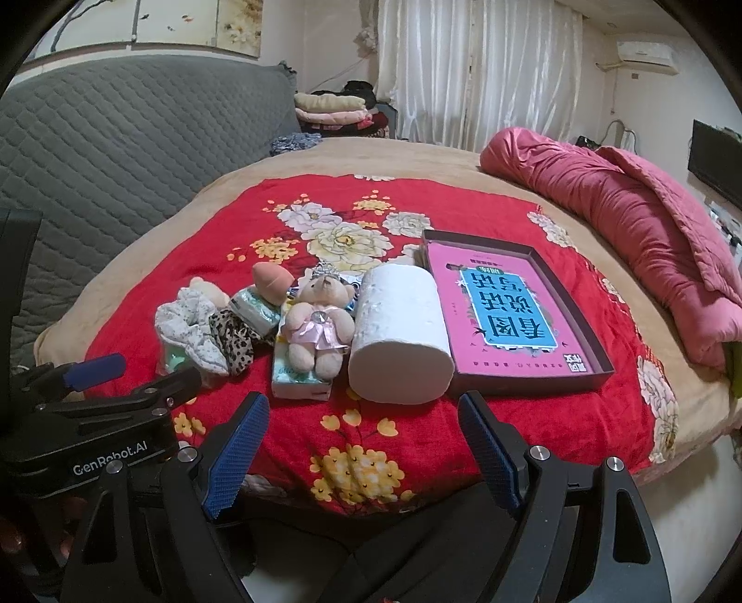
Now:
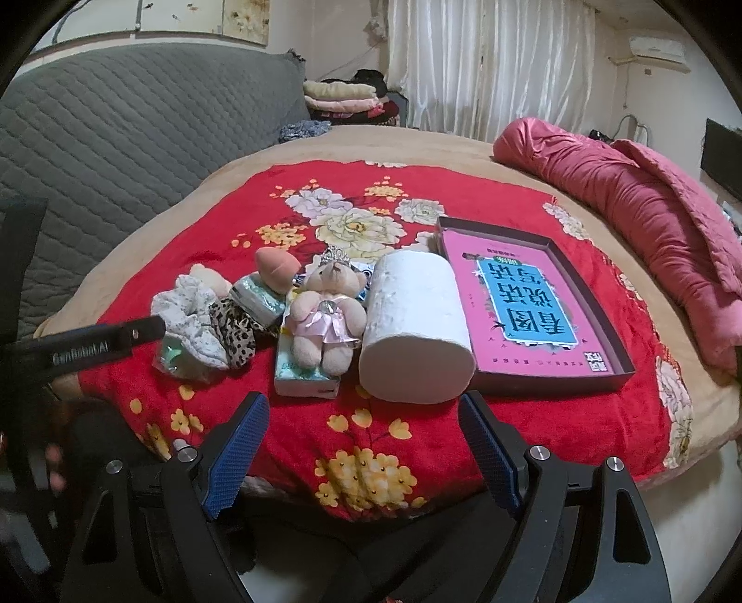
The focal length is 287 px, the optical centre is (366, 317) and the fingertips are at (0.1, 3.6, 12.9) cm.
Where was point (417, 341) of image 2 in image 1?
[400, 346]
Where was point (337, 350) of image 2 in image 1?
[328, 355]
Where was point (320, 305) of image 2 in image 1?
[312, 315]
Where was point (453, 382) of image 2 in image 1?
[435, 384]
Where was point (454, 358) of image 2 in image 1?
[435, 361]
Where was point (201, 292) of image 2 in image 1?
[201, 304]
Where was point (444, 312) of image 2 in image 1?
[425, 320]
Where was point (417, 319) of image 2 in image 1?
[400, 327]
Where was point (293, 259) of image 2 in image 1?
[287, 273]
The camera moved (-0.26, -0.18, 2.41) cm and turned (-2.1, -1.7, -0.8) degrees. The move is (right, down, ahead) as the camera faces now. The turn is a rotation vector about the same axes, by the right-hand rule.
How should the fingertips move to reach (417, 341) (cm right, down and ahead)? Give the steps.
In image 1: (400, 346)
Lens distortion: small
With the camera's turn undone = (400, 346) rotated by (2.1, 1.7, 0.8) degrees = (408, 336)
Shift in x = 408 - 417 = -9 px, too small to triangulate
Estimated depth ~ 19.4 cm
Right of the camera = (x - centre x) * depth / focal length = (417 - 366) * 19.4 / 287 = 3.4 cm
Down from the camera = (y - centre y) * depth / focal length = (341 - 317) * 19.4 / 287 = 1.6 cm
Offset = (right, down, depth) - fingertips = (3.4, 1.6, 19.4) - (0.1, 3.6, 12.9) = (3.3, -2.0, 6.5) cm
Between the fingers? no
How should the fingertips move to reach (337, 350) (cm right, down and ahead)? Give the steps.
In image 1: (328, 355)
Lens distortion: small
With the camera's turn undone = (328, 355) rotated by (2.1, 1.7, 0.8) degrees = (336, 344)
Shift in y = 344 - 350 = -6 px, too small to triangulate
Estimated depth ~ 22.4 cm
Right of the camera = (x - centre x) * depth / focal length = (337 - 366) * 22.4 / 287 = -2.3 cm
Down from the camera = (y - centre y) * depth / focal length = (350 - 317) * 22.4 / 287 = 2.6 cm
Offset = (right, down, depth) - fingertips = (-2.3, 2.6, 22.4) - (0.1, 3.6, 12.9) = (-2.4, -1.0, 9.5) cm
Between the fingers? no
